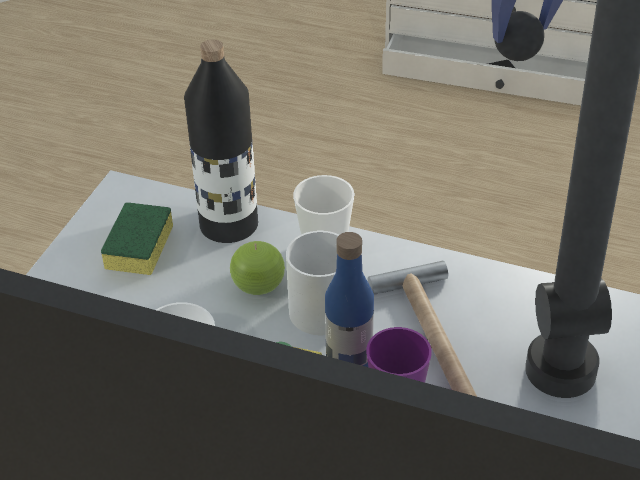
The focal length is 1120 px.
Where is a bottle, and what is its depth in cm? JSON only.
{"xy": [349, 304], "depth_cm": 133.3}
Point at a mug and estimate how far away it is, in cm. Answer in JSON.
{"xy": [309, 288], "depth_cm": 144.5}
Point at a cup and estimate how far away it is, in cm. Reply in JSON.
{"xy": [324, 201], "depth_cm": 161.0}
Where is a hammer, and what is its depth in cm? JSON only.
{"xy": [426, 315], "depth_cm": 149.1}
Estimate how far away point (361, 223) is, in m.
3.03
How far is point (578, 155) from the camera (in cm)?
120.6
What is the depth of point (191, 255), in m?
1.62
